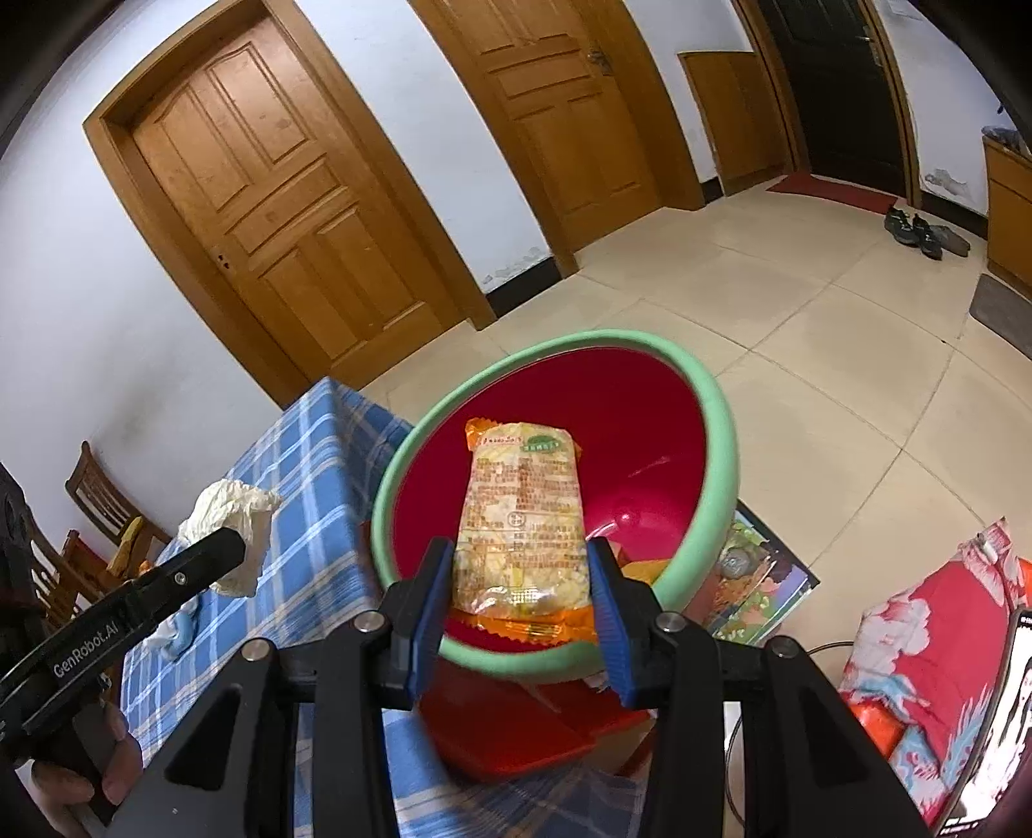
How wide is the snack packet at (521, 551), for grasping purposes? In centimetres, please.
Approximately 4 centimeters.
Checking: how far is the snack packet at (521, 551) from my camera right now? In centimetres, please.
Approximately 11 centimeters.
